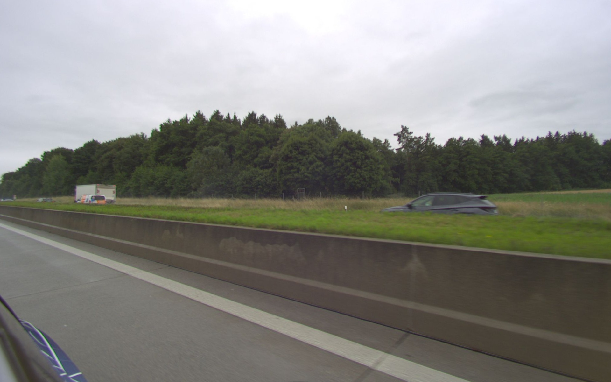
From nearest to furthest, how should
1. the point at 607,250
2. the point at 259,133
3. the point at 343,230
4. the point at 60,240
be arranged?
the point at 607,250 → the point at 343,230 → the point at 60,240 → the point at 259,133

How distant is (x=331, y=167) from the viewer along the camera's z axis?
140 ft

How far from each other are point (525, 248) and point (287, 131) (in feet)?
193

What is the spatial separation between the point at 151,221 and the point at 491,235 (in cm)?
707

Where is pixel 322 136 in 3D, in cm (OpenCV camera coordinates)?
(397, -955, 5786)

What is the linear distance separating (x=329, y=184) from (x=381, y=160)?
24.7 ft

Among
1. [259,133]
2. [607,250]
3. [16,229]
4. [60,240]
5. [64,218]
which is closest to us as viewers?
[607,250]

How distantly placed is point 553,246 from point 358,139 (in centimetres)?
3966

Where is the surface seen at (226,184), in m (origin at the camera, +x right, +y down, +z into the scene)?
(-14.52, -1.09, 62.26)

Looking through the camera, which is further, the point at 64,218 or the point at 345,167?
the point at 345,167

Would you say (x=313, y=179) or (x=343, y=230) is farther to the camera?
(x=313, y=179)

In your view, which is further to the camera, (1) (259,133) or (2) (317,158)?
(1) (259,133)

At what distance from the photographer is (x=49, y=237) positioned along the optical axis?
12.1m

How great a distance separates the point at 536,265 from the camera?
2.79 meters

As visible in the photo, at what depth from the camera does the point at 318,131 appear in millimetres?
57102

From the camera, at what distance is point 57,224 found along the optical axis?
12.6 metres

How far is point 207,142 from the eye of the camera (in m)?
76.6

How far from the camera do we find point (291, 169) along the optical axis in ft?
149

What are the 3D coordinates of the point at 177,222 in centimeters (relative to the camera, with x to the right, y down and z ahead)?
(-288, 74, 740)

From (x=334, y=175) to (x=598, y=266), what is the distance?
3879 centimetres

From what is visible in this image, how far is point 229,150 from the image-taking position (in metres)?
79.4

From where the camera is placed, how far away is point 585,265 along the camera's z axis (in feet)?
8.46

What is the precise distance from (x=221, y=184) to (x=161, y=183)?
2151 centimetres
